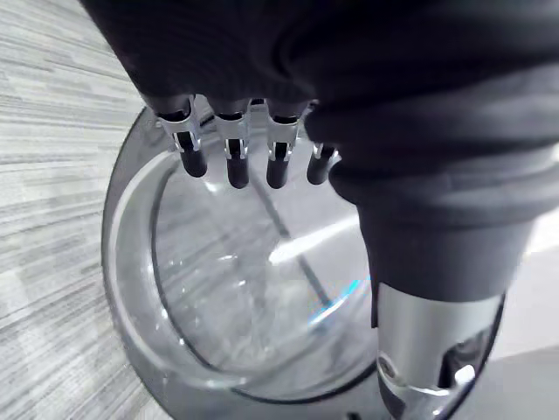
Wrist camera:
Q1. Work out how far the spot at pixel (60, 157) is from the camera's viewpoint. Measure in cm. Format: JSON
A1. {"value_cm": 56.5}

Q2. Which is nearest the camera out of the spot at pixel (414, 134) and the spot at pixel (36, 385)? Format: JSON
A2. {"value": "spot at pixel (414, 134)"}

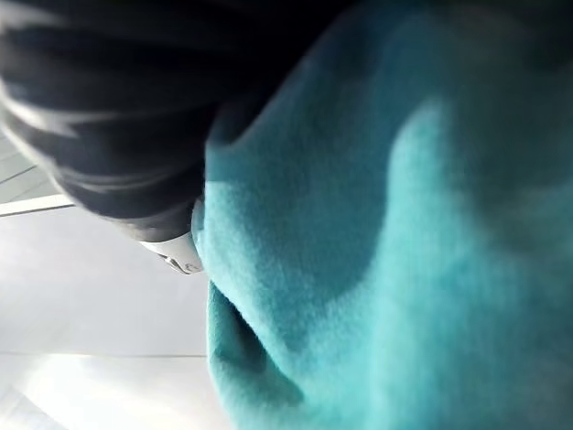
Q3. Work out how far the spot at pixel (70, 15) is from the camera's viewpoint. Measure in cm. Format: JSON
A3. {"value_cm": 3.7}

Q4. Which is nearest the camera out of the spot at pixel (499, 252) and the spot at pixel (125, 223)? Format: JSON
A4. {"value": "spot at pixel (499, 252)"}

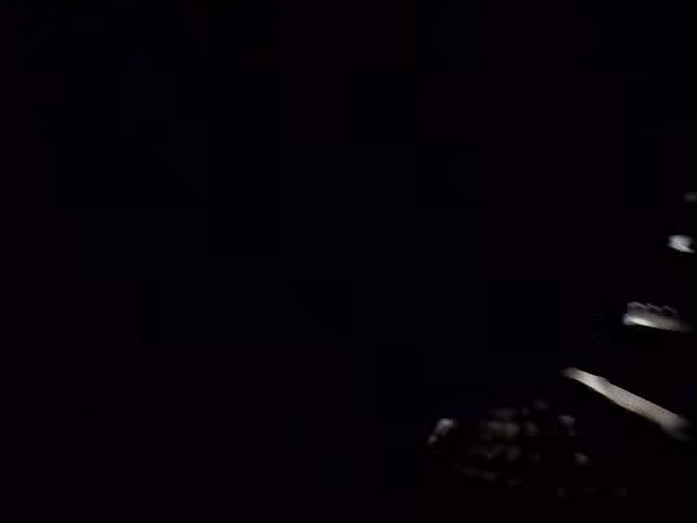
Q5. Work out how far the spot at pixel (669, 227) is from the camera's viewpoint. Measure in cm. Format: JSON
A5. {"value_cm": 10.0}

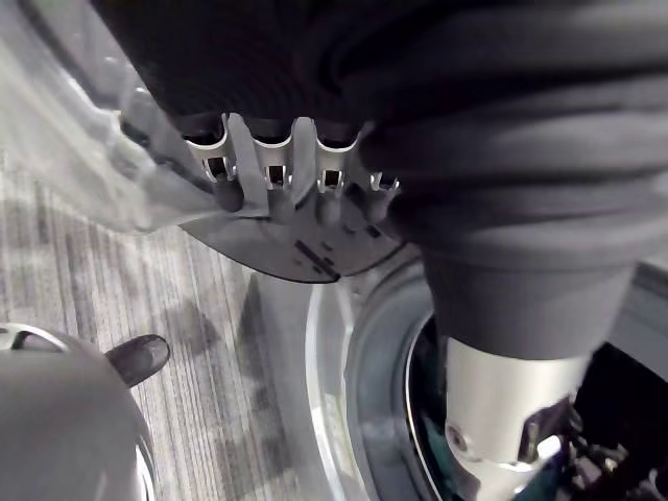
Q6. Work out how far the spot at pixel (515, 144) is from the camera's viewpoint. Measure in cm. Format: JSON
A6. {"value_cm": 4.9}

